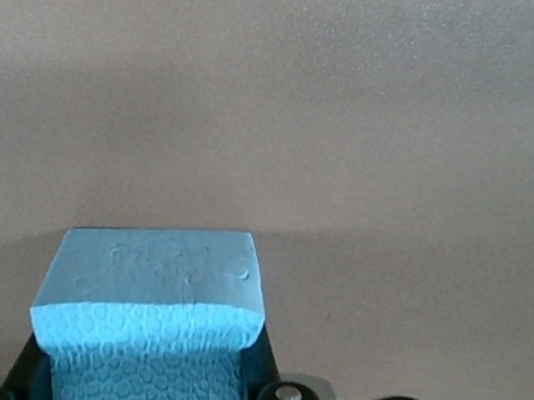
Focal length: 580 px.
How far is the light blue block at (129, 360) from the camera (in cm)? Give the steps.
Real size ≈ 4.4 cm
Opposite edges: (51, 360), (238, 360)
Apparent size = 238 - 51 = 187 px
Distance from the camera = focal length × real size / apparent size = 580 × 4.4 / 187 = 13.6 cm
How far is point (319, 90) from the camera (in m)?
0.185
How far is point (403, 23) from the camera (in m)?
0.181
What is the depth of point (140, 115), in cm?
18.7
